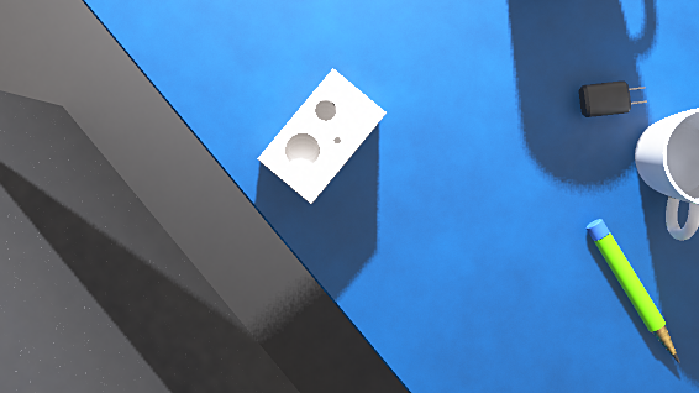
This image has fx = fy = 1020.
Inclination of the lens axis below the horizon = 86 deg
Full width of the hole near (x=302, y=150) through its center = 2.9 cm
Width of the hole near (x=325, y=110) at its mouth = 1.8 cm
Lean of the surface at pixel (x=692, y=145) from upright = 90 deg
